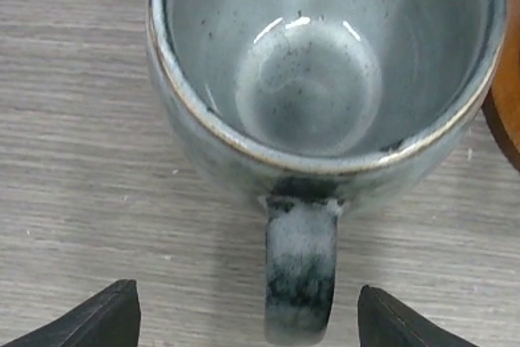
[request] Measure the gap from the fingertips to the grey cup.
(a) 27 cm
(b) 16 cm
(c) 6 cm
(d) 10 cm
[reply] (d)
